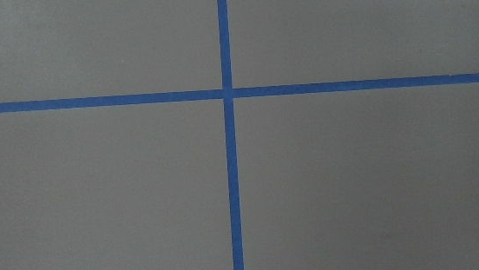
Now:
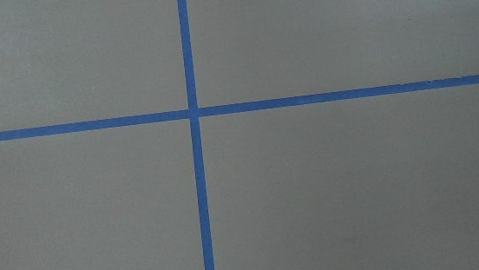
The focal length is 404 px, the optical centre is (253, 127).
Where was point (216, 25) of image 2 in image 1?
[255, 1]
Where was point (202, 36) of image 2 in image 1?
[240, 12]
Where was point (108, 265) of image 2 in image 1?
[131, 247]
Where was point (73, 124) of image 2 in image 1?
[100, 98]
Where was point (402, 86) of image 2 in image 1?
[449, 77]
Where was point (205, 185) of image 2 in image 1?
[236, 170]
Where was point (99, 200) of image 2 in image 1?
[125, 180]
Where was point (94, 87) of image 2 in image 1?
[123, 60]
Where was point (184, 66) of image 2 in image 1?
[220, 43]
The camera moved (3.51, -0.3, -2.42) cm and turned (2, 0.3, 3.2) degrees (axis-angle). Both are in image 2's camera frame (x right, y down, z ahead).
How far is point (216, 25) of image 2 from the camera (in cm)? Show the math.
In image 1: (255, 1)
Lens distortion: small
With the camera's turn undone = (255, 1) rotated by (-2, -0.3, -3.2) degrees = (246, 16)
Disparity in x = 246 - 216 = 30 px
Pixels from centre = 246 - 253 = -7 px
Depth = (focal length * move right - pixels from centre * move ahead) / disparity = (404 * 3.51 - (-7) * (-2.42)) / 30 = (1418.04 - 16.94) / 30 = 1401.1 / 30 = 46.7 cm
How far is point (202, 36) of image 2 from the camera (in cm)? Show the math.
In image 1: (240, 12)
Lens distortion: small
With the camera's turn undone = (240, 12) rotated by (-2, -0.3, -3.2) degrees = (232, 28)
Disparity in x = 232 - 202 = 30 px
Pixels from centre = 232 - 253 = -21 px
Depth = (focal length * move right - pixels from centre * move ahead) / disparity = (404 * 3.51 - (-21) * (-2.42)) / 30 = (1418.04 - 50.82) / 30 = 1367.22 / 30 = 45.6 cm
